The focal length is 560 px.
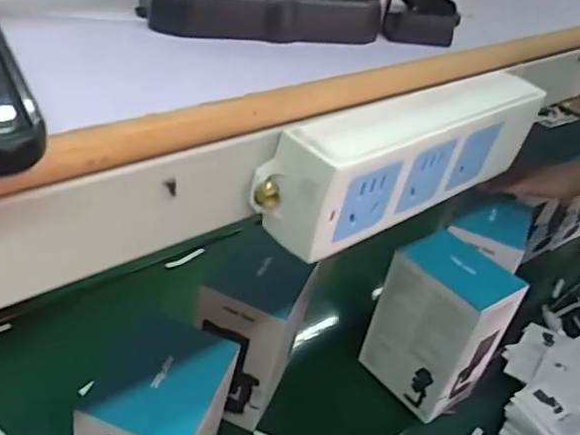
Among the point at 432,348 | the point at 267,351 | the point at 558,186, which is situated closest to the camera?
the point at 267,351

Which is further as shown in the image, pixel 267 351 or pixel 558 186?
pixel 558 186

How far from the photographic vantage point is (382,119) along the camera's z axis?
24.1cm

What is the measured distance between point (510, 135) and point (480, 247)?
1.984 ft

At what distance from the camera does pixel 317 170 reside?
212mm

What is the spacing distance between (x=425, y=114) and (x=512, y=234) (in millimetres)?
730

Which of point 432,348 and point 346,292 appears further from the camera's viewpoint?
point 346,292

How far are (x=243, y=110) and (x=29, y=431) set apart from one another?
67.8cm

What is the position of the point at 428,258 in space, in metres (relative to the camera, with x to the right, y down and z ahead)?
(0.194, 0.058, 0.807)

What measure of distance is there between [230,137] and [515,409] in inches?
31.31

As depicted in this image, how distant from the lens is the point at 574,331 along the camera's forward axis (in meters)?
1.05

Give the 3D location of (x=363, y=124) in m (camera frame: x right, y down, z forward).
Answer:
(0.029, -0.037, 0.232)

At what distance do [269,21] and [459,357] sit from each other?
651 millimetres

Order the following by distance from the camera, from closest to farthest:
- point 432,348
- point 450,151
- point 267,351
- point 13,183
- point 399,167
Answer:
point 13,183 < point 399,167 < point 450,151 < point 267,351 < point 432,348

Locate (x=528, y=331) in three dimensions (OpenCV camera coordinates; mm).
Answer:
(438, 212, 1051)

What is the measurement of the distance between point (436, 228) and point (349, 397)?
0.34 metres

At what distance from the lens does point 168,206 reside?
199 millimetres

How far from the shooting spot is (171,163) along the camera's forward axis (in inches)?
7.48

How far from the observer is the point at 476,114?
0.884 feet

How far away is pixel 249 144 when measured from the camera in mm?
217

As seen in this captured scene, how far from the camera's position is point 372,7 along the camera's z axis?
0.884 feet

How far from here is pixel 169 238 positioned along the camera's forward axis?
206mm

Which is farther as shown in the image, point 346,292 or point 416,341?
point 346,292
